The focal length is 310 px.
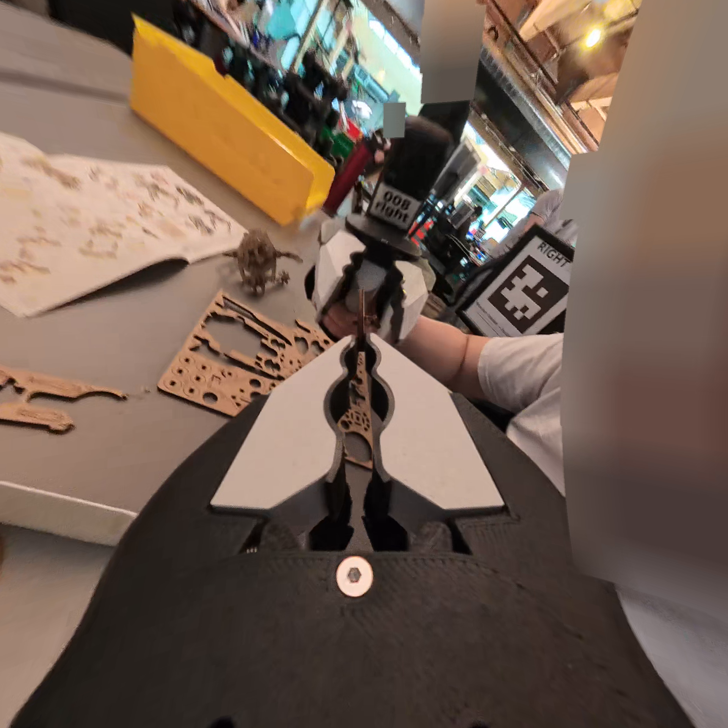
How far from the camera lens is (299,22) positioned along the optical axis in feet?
14.965

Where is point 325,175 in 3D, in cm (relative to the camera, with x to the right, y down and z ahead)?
(-8.1, -39.9, 64.6)

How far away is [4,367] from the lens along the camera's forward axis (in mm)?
151

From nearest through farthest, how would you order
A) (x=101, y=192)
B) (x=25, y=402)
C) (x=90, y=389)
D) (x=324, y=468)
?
(x=324, y=468) < (x=25, y=402) < (x=90, y=389) < (x=101, y=192)

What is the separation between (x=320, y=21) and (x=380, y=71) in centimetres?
108.9

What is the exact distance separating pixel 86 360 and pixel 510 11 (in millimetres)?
6656

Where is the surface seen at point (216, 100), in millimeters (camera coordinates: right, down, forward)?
(-208, -371, 430)

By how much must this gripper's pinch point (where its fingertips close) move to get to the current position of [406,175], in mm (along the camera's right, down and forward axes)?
(35, -139, 96)

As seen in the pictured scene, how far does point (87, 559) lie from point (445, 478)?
15.6cm

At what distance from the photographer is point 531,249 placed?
80.3 cm

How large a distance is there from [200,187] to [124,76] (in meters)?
0.323

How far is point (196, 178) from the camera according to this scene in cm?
44.0

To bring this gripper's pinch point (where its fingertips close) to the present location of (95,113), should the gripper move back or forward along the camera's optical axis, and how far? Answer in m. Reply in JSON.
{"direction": "forward", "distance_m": 0.228}

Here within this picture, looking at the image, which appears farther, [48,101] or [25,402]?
[48,101]

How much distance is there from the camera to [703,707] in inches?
7.54

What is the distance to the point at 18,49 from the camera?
36.6 cm

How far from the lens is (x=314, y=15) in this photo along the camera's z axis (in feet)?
15.183

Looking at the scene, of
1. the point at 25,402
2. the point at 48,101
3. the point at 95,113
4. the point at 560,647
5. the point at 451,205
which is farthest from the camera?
the point at 451,205

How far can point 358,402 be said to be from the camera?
0.321 metres

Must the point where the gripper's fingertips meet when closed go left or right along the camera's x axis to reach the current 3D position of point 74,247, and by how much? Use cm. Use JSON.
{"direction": "left", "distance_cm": 20.3}

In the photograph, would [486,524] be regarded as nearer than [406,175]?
Yes

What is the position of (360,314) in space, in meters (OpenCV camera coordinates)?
(-0.002, -0.024, 0.148)

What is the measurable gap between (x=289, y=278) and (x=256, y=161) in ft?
0.746

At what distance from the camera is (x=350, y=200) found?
3.493ft

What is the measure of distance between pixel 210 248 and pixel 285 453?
0.337m

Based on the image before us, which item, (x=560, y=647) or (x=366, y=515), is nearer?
(x=560, y=647)

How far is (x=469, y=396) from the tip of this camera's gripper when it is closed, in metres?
0.364
